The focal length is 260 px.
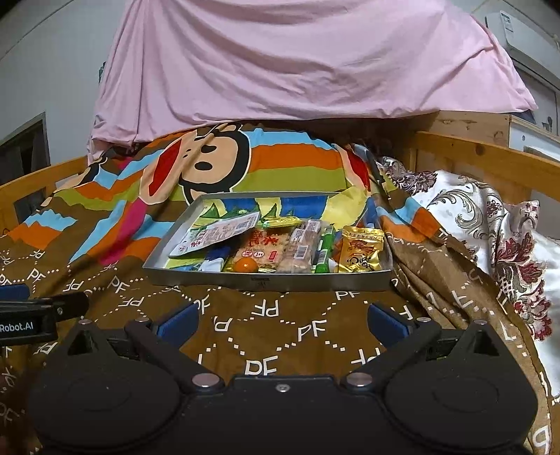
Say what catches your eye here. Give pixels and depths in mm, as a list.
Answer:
- brown blanket (245, 336): 256 mm

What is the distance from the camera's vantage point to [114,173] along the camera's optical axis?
0.713m

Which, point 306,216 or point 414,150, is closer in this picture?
point 306,216

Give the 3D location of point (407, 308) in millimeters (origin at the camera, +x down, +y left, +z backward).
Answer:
(74, -138, -261)

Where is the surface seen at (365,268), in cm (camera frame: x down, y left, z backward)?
(3.4, -10.4, -32.1)

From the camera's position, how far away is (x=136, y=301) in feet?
1.011

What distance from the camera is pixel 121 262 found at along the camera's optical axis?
1.200 ft

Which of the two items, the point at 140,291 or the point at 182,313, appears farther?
the point at 140,291

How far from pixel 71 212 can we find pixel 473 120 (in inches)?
37.33

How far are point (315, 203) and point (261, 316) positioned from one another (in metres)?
0.293

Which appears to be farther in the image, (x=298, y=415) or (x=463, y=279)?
(x=463, y=279)

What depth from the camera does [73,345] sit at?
0.060 m

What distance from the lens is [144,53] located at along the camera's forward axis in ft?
2.465

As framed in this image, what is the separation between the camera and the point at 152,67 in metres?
0.766

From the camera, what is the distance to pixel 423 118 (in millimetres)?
619

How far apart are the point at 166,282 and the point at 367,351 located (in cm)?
28.9

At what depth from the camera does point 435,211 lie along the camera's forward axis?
382 millimetres

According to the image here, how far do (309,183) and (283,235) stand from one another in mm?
205
